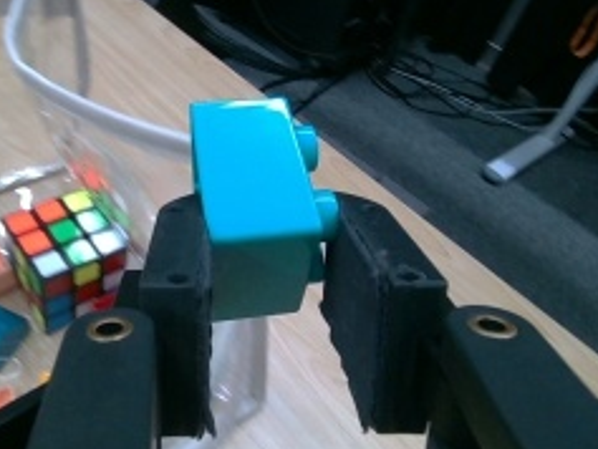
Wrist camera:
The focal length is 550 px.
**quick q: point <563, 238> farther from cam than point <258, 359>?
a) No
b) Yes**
b)

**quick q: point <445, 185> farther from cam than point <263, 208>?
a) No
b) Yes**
b)

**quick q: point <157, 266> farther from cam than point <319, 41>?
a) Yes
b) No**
b)

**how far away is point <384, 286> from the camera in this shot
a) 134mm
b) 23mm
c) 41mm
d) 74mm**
d)

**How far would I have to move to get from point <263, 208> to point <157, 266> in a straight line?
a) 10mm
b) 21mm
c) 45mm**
b)

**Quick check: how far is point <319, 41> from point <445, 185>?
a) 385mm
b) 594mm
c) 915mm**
b)

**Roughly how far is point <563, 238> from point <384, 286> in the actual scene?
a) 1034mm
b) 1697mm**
b)

